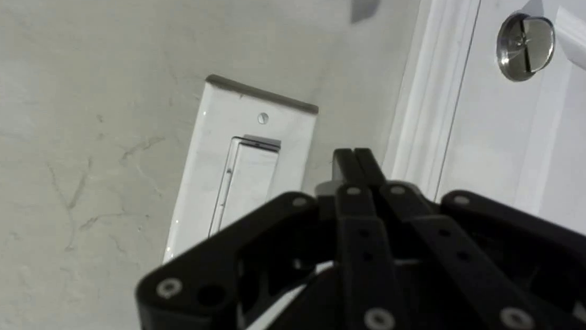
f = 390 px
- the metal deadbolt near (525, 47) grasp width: 0.057 m.
